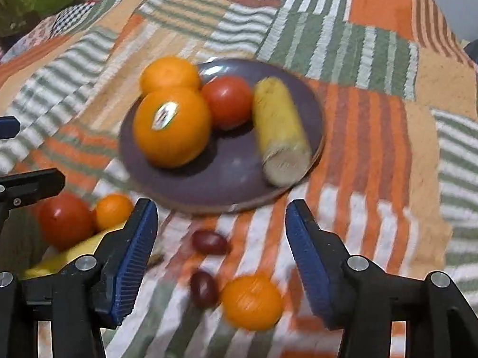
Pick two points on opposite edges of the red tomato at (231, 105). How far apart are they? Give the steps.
Actual size ≈ 4.6 cm
Opposite edges: (221, 76), (238, 125)
Size in the image = √((238 - 221)² + (125 - 76)²) = 52 px
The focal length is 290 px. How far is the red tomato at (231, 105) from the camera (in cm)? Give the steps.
Distance = focal length × actual size / size in the image = 290 × 4.6 / 52 = 25.7 cm
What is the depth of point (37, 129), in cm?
29.2
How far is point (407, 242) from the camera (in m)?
0.168
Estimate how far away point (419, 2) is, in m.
0.409
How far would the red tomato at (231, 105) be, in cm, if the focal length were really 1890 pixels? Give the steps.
Distance = focal length × actual size / size in the image = 1890 × 4.6 / 52 = 167.2 cm
